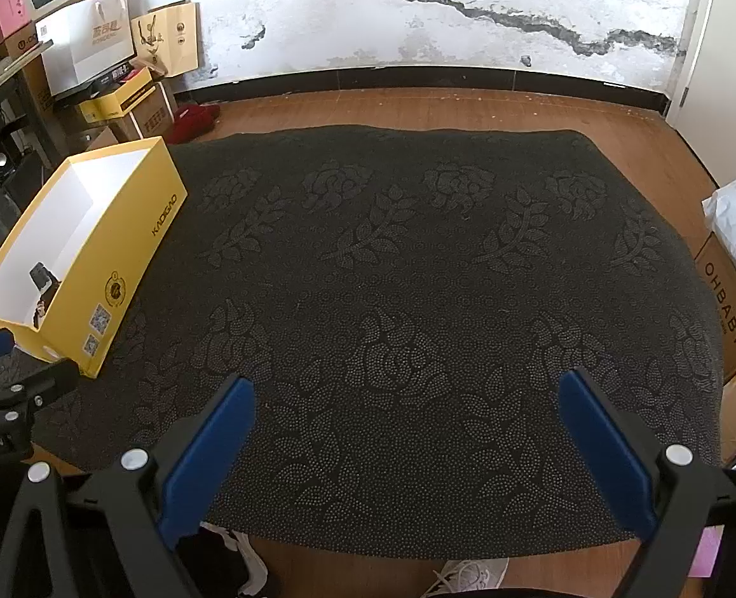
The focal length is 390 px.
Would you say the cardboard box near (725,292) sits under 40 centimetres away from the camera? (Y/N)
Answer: N.
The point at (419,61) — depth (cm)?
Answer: It's 144.3 centimetres away.
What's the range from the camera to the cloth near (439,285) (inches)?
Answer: Its depth is about 15.4 inches.
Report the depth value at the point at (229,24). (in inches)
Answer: The point at (229,24) sits about 52.9 inches away.
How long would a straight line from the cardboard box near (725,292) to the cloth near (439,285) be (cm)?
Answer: Best guess: 77.1 centimetres.
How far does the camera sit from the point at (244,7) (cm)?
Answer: 127.8 centimetres from the camera.
